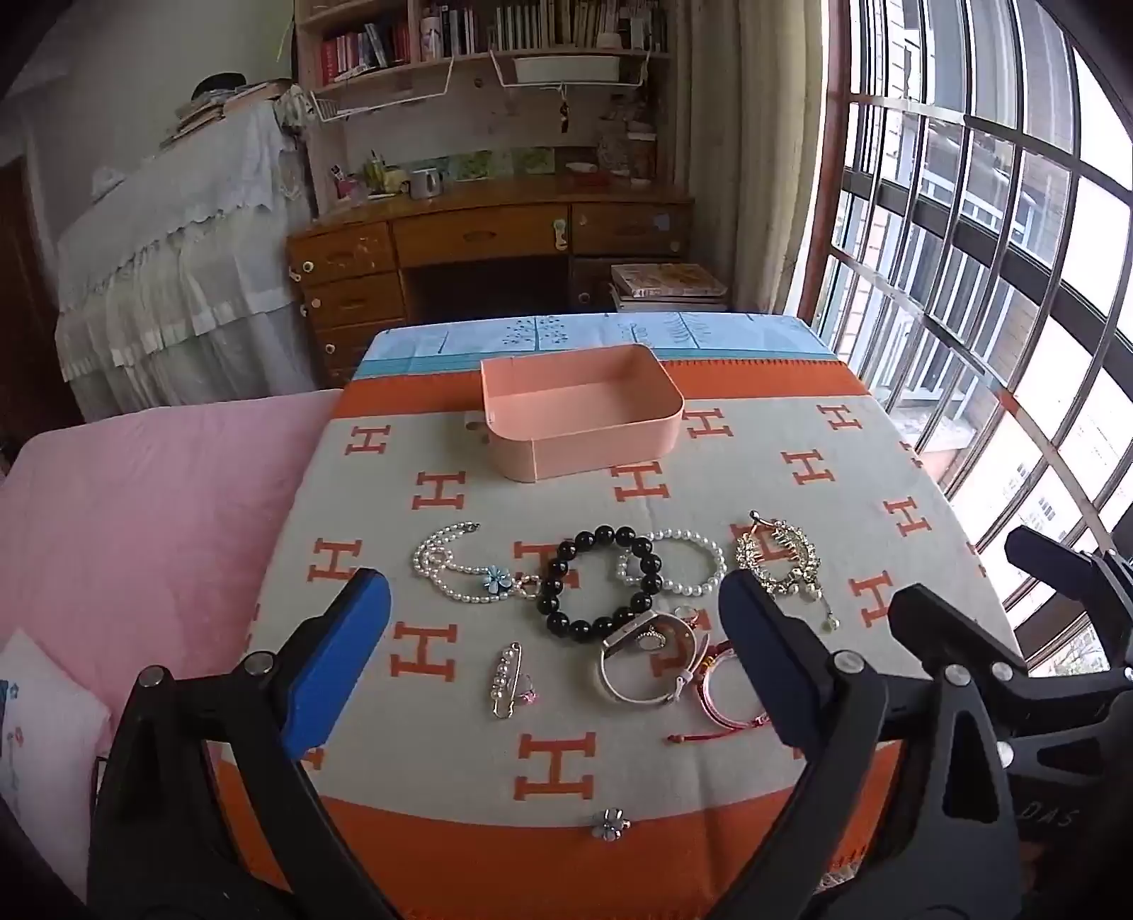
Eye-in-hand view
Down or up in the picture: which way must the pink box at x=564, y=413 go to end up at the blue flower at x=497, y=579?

Down

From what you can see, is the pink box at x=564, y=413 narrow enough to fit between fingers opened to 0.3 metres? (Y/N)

Y

